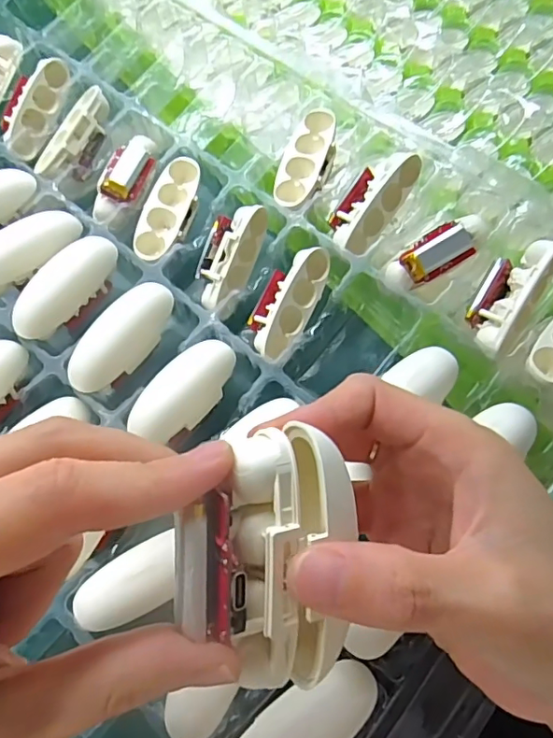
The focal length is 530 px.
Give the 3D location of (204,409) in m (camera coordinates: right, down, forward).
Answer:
(-0.037, 0.021, 0.268)

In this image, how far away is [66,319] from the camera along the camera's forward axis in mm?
284

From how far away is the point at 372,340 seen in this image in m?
0.29

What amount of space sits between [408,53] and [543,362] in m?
0.28

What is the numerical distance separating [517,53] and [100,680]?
1.584 ft

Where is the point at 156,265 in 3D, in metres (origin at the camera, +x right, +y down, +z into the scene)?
(-0.065, -0.056, 0.289)

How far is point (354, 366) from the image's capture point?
0.950 feet

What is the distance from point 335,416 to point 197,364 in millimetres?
132

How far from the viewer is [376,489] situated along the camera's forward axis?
17.5cm

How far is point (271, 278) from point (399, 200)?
3.27 inches

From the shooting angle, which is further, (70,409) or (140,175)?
(140,175)

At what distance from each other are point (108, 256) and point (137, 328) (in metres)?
0.05

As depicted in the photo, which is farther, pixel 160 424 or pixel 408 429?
pixel 160 424

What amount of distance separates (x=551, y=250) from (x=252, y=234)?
150 mm

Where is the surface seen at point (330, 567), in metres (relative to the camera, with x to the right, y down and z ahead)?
(0.012, 0.044, 0.118)

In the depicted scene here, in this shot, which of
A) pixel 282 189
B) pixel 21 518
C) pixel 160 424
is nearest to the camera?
pixel 21 518

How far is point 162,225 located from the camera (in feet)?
1.02

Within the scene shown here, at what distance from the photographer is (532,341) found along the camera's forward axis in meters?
0.24

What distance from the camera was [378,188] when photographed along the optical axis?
280mm

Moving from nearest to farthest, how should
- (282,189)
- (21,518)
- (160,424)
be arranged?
(21,518)
(160,424)
(282,189)

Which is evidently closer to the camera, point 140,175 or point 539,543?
point 539,543

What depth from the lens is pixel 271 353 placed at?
0.27m

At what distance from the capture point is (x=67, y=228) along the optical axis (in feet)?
0.99
